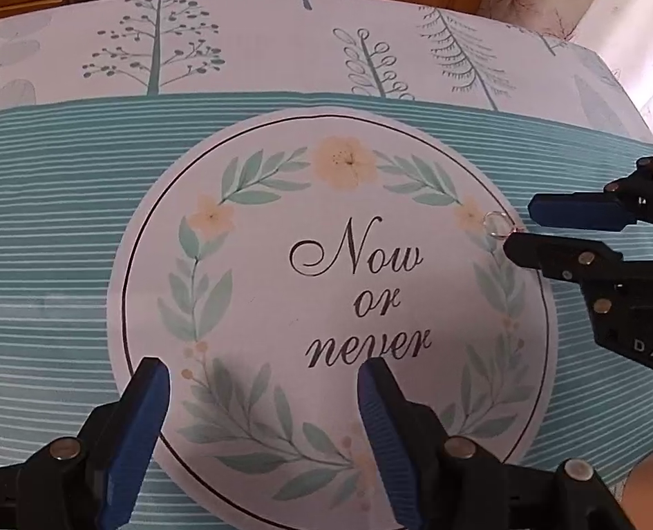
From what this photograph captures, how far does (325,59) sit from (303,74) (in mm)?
22

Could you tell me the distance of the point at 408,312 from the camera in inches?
6.90

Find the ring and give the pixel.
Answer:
(497, 224)

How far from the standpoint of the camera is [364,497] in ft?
0.463

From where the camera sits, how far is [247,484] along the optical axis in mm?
135

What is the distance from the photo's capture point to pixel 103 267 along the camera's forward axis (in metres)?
0.155

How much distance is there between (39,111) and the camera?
7.02 inches

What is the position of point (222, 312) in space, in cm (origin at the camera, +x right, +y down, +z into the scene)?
(-4.0, 1.8, 15.9)

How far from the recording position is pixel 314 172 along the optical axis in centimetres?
19.4

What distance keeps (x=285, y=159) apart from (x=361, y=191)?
0.127 feet

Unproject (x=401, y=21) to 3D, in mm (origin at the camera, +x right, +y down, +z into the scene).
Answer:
(61, -176, 271)

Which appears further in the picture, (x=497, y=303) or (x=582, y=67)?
(x=582, y=67)

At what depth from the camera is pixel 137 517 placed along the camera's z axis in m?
0.120

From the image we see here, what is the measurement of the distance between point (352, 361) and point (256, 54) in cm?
17.8

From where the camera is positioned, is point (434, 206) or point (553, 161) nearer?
point (434, 206)

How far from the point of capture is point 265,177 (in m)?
0.188

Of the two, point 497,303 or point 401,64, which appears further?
point 401,64

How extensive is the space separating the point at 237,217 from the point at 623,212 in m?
0.182
